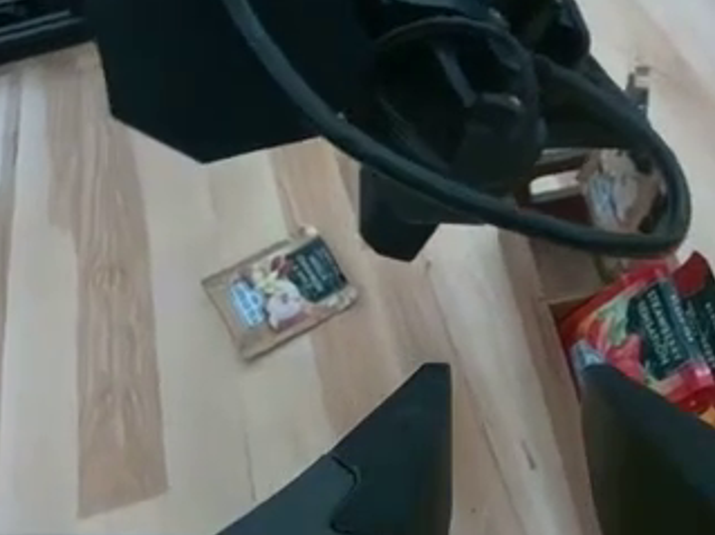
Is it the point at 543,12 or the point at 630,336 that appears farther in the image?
the point at 630,336

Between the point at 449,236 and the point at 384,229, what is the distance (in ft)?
0.454

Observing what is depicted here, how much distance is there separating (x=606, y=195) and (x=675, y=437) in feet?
0.902

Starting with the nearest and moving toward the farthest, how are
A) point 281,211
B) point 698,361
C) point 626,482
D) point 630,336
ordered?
point 626,482 → point 698,361 → point 630,336 → point 281,211

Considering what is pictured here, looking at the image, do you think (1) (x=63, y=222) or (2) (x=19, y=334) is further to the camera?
(1) (x=63, y=222)

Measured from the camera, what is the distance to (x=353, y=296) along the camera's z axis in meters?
0.434

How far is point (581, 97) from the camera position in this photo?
10.91 inches

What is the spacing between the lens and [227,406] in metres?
0.410

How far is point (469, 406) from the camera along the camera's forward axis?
0.383m

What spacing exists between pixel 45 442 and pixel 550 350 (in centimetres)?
27.9

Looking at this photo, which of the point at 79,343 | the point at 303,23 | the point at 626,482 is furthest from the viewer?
the point at 79,343

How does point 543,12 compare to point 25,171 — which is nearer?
point 543,12

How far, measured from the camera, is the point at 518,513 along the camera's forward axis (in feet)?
1.137

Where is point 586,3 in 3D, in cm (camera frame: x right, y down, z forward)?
(18.1, -20.9, 55.5)

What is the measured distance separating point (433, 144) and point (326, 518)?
174mm

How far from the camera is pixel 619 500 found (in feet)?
0.280

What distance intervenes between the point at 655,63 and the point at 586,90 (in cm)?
27.4

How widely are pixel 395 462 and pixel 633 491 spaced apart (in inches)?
1.16

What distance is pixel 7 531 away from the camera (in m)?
0.392

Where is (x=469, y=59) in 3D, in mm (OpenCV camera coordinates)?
(36, -65, 225)

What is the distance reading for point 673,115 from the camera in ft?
1.555

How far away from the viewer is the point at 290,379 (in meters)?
0.412

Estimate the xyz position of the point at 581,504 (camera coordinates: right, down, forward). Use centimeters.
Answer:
(10.9, 11.5, 34.2)
